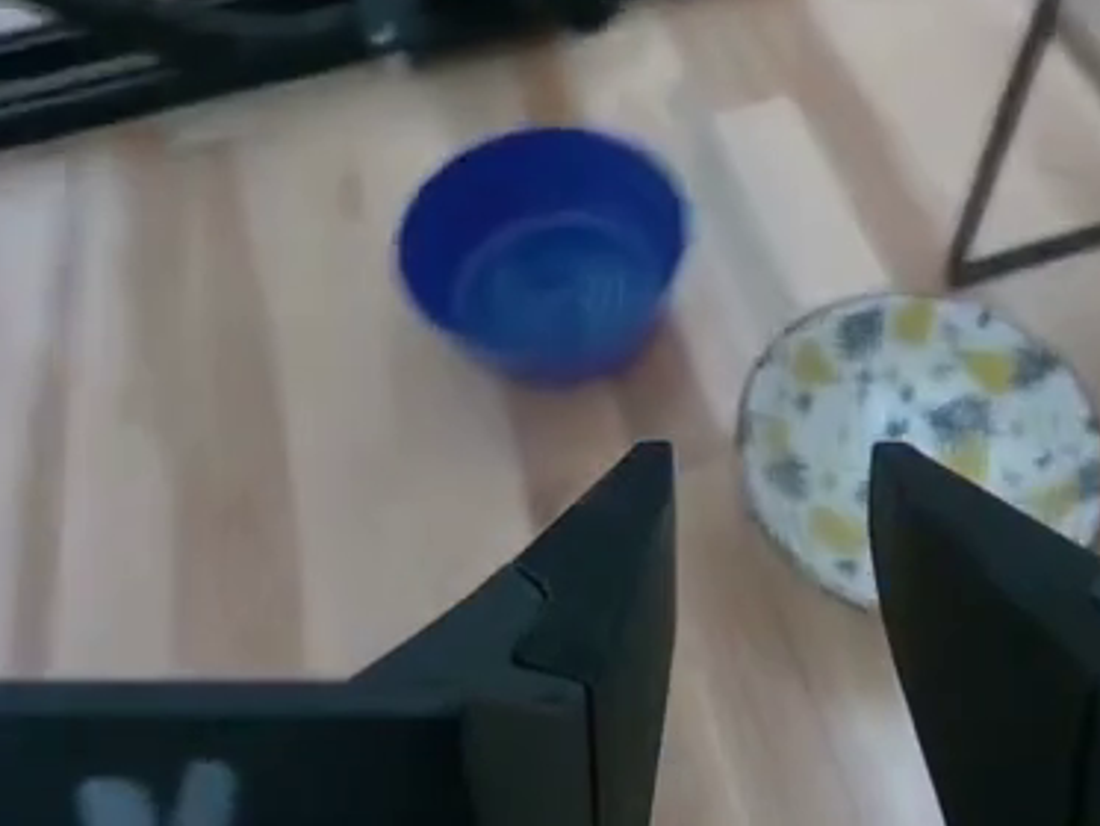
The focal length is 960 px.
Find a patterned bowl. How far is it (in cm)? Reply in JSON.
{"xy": [892, 367], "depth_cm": 35.8}
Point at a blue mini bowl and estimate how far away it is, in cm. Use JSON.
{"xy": [544, 219], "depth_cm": 43.9}
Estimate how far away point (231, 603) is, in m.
0.35
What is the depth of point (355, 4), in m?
0.52
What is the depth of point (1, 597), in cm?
35.1
